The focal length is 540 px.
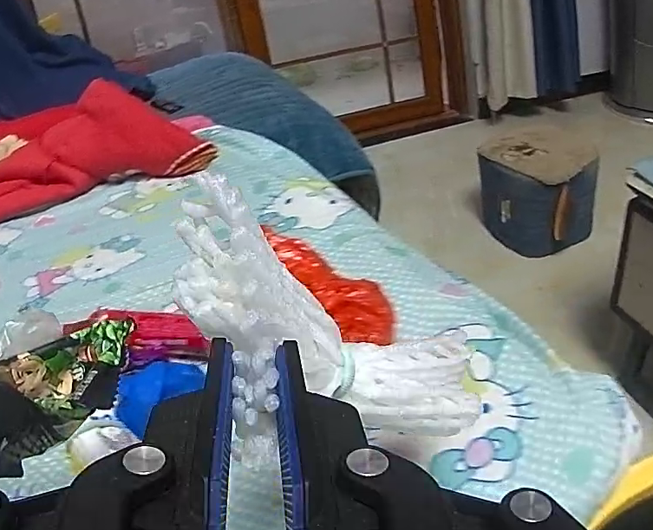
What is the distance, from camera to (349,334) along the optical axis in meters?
0.299

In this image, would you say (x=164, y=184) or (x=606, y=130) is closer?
(x=164, y=184)

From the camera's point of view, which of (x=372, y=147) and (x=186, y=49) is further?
(x=372, y=147)

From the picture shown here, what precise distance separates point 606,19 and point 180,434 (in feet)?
8.525

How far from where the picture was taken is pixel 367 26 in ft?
6.482

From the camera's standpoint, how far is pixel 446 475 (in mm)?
241

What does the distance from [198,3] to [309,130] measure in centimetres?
103.0

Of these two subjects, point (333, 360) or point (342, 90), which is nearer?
point (333, 360)

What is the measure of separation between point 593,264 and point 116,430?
1274mm

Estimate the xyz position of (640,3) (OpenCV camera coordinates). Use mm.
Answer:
(1318, -1009, 1693)

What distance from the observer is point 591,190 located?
4.113 ft

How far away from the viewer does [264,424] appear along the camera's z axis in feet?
0.455

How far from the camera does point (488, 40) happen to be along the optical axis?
184.8cm

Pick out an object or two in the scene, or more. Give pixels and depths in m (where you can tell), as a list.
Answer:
- small blue stool [536, 195]: 1.210 m
- wrapper [59, 364]: 0.159 m
- white foam fruit net [250, 277]

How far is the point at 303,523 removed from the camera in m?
0.073

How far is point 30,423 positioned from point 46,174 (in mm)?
521

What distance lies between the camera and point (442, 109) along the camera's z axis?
2203 mm

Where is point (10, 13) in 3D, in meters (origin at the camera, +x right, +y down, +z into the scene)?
(-0.930, -0.754, 1.260)
